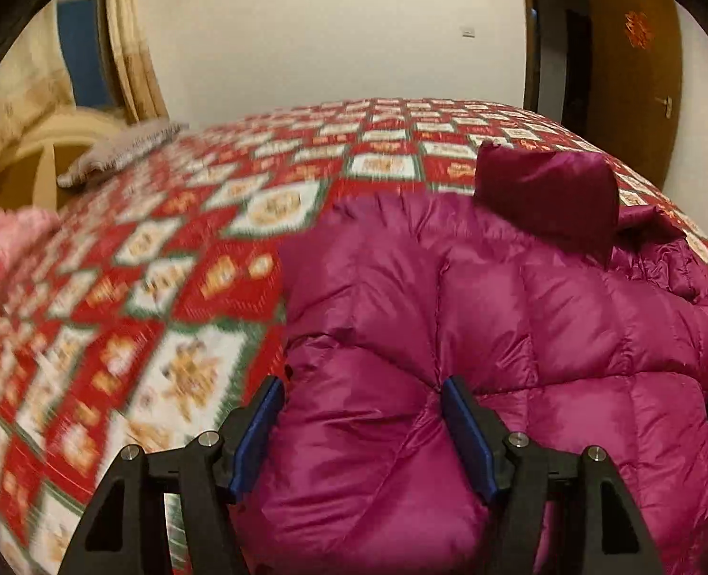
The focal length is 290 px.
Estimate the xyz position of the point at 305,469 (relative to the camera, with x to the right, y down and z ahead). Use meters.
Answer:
(-0.016, 0.058, 0.080)

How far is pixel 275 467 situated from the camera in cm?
8.2

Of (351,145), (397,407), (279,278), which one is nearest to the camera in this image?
(397,407)

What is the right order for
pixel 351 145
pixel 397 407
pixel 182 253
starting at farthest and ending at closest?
pixel 351 145 → pixel 182 253 → pixel 397 407

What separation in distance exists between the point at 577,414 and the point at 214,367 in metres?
0.183

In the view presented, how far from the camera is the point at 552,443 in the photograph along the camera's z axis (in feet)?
0.268

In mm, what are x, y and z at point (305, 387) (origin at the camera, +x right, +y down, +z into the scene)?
(-18, 37, 105)

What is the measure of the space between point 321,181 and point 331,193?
3.9cm

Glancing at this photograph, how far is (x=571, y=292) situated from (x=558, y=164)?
3.52 inches

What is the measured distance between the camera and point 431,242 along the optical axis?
0.162m

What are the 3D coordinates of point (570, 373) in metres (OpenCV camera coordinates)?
(0.097, 0.037, 0.102)

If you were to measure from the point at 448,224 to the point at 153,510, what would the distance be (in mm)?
199

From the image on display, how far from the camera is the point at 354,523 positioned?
0.069 m

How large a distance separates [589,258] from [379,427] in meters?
0.179

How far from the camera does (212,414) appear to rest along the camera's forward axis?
5.02 inches

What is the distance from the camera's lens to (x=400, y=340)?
0.117 m

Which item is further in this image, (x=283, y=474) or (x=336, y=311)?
(x=336, y=311)

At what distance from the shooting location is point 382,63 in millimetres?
1394

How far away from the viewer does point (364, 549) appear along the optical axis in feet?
0.198

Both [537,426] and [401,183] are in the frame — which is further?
[401,183]

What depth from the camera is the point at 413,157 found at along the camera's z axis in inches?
13.40

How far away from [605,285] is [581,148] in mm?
513

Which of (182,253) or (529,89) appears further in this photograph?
(529,89)
